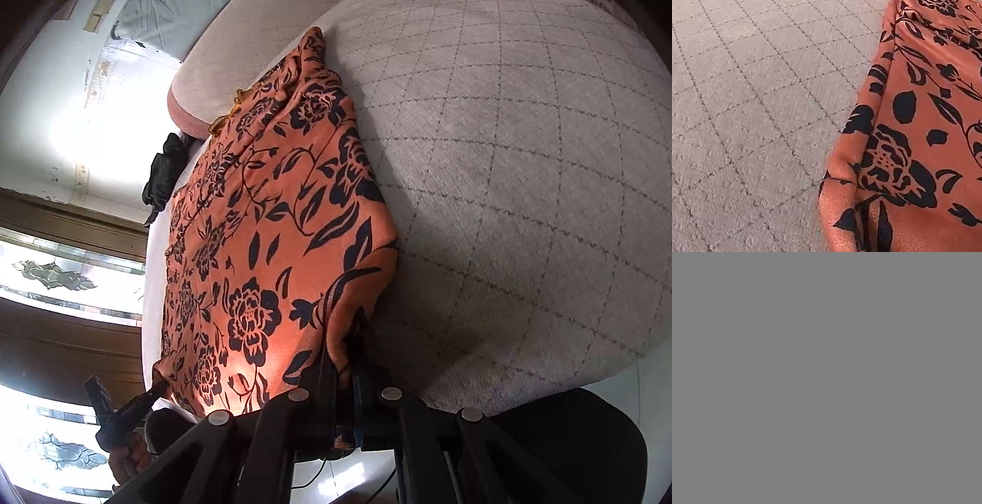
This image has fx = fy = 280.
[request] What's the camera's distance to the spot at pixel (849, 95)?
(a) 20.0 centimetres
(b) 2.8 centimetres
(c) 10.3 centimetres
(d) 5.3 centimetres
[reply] (a) 20.0 centimetres
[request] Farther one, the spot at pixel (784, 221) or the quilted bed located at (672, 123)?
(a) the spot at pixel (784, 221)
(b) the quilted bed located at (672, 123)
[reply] (b) the quilted bed located at (672, 123)
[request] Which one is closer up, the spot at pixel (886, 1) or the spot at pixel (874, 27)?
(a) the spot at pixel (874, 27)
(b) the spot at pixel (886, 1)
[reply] (a) the spot at pixel (874, 27)
